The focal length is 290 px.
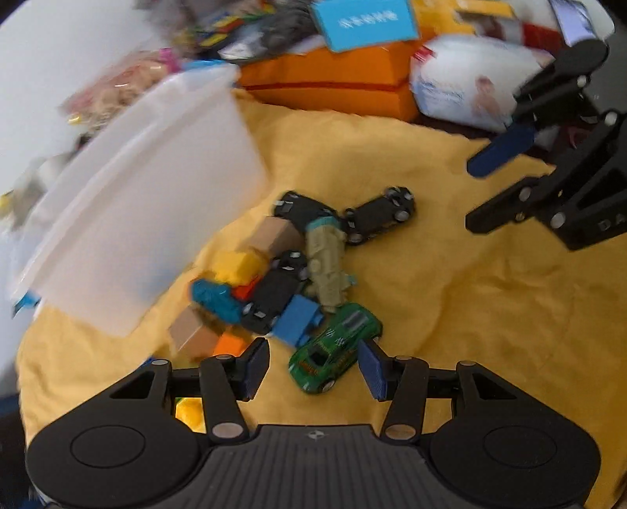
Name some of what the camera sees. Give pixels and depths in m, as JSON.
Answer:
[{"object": "green plastic toy car", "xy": [335, 346], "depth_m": 0.164}]

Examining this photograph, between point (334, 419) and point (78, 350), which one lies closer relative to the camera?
point (334, 419)

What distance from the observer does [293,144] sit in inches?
12.19

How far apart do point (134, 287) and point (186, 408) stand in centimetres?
13.0

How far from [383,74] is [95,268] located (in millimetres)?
332

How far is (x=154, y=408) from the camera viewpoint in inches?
2.44

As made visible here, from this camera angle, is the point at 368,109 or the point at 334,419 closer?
the point at 334,419

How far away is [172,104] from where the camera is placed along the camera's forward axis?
0.932 feet

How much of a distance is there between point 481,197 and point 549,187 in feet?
0.355

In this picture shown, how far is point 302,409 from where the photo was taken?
0.165 metres

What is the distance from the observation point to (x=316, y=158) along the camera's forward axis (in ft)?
0.922

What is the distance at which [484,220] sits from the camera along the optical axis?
0.443ft

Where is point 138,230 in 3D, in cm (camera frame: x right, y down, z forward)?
(-14.4, -3.8, 20.9)

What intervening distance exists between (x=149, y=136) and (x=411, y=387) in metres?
0.212

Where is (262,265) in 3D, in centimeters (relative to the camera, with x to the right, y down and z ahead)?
(-3.6, -0.8, 20.9)

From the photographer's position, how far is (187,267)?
0.265 m

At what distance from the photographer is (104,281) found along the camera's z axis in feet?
0.680

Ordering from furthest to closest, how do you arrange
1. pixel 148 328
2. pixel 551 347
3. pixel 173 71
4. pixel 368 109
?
pixel 173 71 > pixel 368 109 > pixel 148 328 > pixel 551 347
